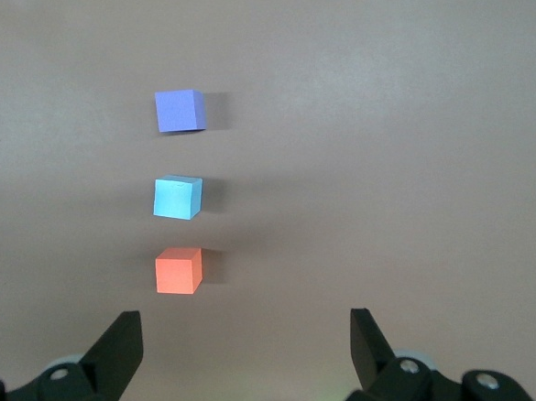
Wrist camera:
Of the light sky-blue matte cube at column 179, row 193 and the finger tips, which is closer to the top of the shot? The light sky-blue matte cube at column 179, row 193
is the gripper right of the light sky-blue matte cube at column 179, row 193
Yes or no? Yes
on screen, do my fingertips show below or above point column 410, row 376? Above
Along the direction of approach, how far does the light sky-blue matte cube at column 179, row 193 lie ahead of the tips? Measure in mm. 396
